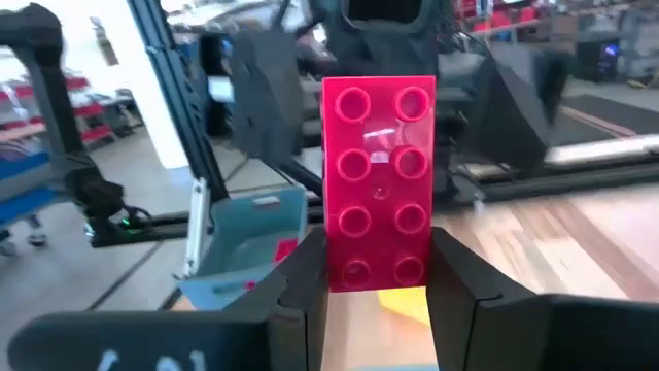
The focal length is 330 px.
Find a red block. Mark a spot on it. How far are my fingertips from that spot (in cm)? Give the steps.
Where the fingertips would meet: at (366, 244), depth ≈ 10.9 cm
Red block: at (378, 108), depth ≈ 9.1 cm
Forward = object depth - fingertip depth = 9.1 - 10.9 = -1.8 cm
Right of the fingertips ≈ 0.1 cm
Down from the fingertips ≈ -4.0 cm
Total distance = √(forward² + right² + down²) = √((-1.8)² + 0.1² + (-4.0)²) = 4.4 cm
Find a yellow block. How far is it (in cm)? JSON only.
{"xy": [404, 300], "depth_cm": 33.4}
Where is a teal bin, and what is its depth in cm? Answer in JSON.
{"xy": [259, 221], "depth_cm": 52.0}
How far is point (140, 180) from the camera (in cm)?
410.0
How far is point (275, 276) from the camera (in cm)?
7.2
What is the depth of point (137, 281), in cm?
214.0
